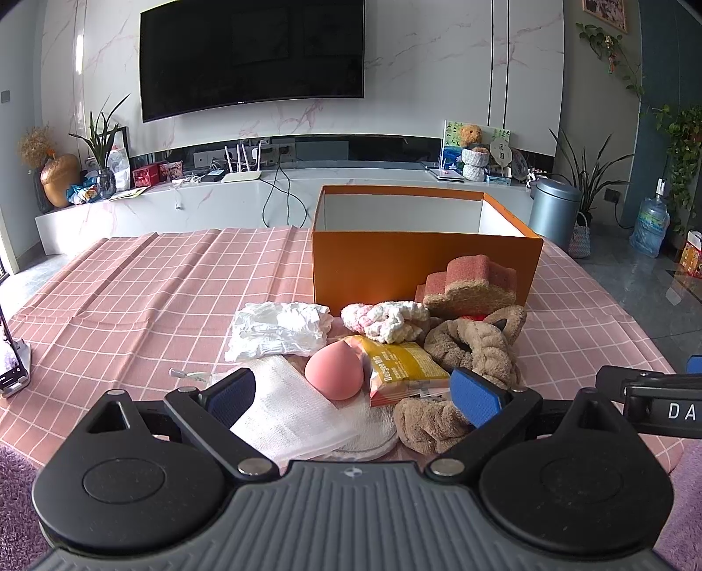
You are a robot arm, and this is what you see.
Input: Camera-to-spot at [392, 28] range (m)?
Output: 1.25 m
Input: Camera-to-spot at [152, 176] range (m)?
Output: 1.58 m
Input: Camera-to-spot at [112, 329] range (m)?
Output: 0.38 m
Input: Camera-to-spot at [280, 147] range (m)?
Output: 1.59 m
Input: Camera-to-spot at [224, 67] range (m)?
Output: 1.26 m
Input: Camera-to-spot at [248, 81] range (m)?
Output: 1.32 m
